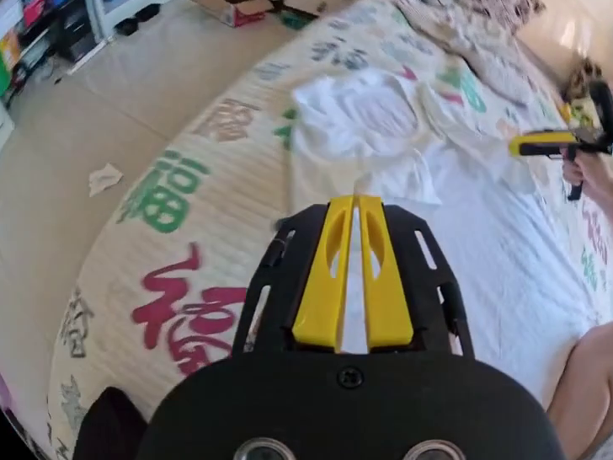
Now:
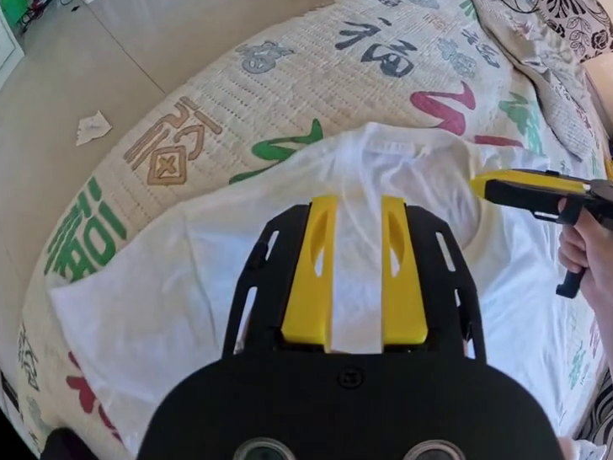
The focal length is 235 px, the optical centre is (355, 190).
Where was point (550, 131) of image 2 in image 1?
[487, 87]
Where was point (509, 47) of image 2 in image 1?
[437, 36]
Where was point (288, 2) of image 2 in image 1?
[252, 49]
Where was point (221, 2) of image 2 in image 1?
[195, 58]
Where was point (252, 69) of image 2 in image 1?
[266, 78]
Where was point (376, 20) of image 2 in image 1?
[332, 39]
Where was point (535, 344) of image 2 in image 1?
[528, 232]
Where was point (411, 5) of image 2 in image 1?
[354, 25]
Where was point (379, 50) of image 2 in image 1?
[341, 57]
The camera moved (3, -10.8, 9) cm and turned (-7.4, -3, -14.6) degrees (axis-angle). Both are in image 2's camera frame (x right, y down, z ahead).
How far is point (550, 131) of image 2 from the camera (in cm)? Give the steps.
In image 1: (487, 87)
Lens distortion: too large to triangulate
Depth ≈ 37.6 cm
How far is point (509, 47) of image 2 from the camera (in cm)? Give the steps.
In image 1: (437, 36)
Lens distortion: too large to triangulate
Depth ≈ 37.6 cm
